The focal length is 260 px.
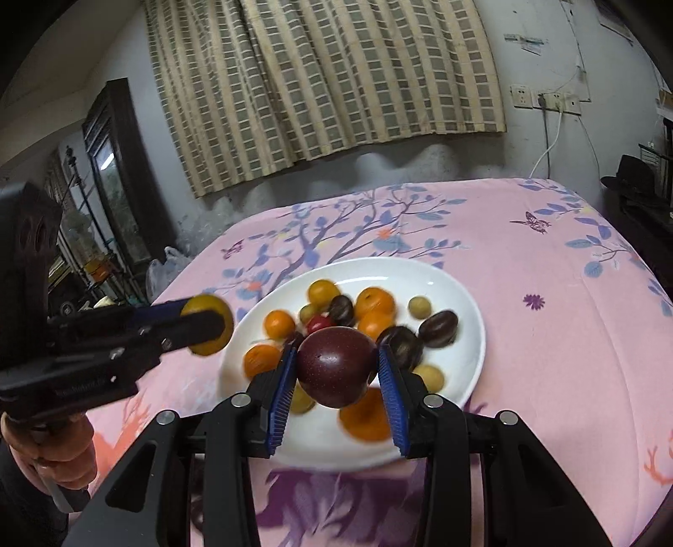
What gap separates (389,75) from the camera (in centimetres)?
64.6

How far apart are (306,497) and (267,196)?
3.905ft

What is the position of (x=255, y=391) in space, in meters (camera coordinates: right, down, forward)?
(-0.030, 0.038, 0.085)

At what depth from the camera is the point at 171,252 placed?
42.79 inches

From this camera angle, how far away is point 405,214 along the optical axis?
44.4 cm

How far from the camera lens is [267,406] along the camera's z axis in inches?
3.02

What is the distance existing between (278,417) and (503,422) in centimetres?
7.5

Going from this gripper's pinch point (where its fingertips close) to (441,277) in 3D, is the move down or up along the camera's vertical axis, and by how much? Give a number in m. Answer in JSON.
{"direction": "up", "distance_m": 0.046}

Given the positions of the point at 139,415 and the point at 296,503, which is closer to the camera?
the point at 296,503

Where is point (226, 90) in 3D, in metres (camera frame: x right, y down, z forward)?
(-0.439, -0.770, 0.727)

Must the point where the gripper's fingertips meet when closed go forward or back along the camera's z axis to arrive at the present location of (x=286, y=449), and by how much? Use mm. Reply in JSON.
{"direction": "forward", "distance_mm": 32}

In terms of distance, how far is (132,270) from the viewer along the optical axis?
4.917 ft

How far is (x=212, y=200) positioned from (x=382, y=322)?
1.33m

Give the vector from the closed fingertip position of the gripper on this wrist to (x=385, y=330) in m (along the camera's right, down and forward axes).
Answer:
(0.037, 0.000, 0.079)

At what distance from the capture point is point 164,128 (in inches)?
39.17

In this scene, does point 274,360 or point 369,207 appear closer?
point 274,360

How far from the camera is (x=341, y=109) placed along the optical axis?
779 mm

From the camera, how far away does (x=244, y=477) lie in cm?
4.9

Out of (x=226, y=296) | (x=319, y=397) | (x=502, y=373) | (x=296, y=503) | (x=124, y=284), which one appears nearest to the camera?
(x=319, y=397)

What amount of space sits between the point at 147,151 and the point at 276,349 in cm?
167.4

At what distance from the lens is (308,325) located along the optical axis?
0.842 ft

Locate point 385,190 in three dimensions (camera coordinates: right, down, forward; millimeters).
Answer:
(107, -219, 555)

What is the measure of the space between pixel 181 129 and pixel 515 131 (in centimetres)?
148.2

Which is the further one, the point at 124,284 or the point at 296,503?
the point at 124,284

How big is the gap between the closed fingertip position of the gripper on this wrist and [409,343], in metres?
0.09

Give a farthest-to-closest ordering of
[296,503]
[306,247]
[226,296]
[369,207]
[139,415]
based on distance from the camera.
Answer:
[369,207]
[306,247]
[226,296]
[139,415]
[296,503]

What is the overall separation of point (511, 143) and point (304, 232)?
870 mm
